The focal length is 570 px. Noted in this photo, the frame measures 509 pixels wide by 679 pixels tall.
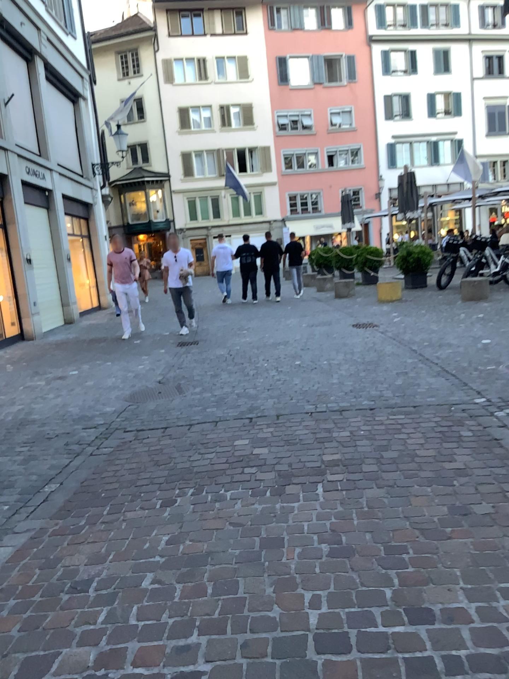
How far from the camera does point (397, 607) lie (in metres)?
1.90

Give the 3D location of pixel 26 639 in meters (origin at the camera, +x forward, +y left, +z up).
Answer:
(2.00, 0.80, -1.08)

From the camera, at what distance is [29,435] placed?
4.53 metres

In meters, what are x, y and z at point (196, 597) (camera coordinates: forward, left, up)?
(2.10, 0.21, -0.98)

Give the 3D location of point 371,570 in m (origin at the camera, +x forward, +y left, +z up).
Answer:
(2.13, -0.44, -0.89)

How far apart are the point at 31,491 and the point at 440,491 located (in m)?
2.33

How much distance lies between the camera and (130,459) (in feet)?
12.3

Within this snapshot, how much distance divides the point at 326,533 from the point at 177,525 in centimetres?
72

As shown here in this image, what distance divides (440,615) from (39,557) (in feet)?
5.72

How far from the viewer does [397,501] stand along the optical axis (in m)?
2.68

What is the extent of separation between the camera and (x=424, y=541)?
90.6 inches

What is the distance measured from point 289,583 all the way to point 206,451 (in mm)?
1678

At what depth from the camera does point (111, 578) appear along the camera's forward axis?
2307mm

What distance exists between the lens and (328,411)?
168 inches

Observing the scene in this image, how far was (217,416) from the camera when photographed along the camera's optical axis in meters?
4.46

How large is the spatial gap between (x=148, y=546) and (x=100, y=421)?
7.67ft

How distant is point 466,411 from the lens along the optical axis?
3.95m
